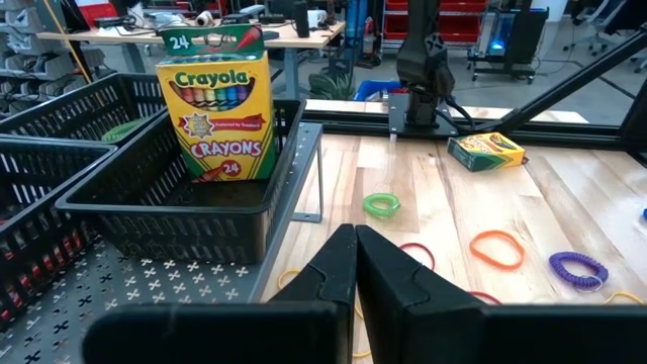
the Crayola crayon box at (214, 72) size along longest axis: 113 mm.
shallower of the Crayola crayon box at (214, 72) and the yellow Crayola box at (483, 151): The Crayola crayon box.
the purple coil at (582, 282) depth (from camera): 343 mm.
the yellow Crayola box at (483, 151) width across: 106 mm.
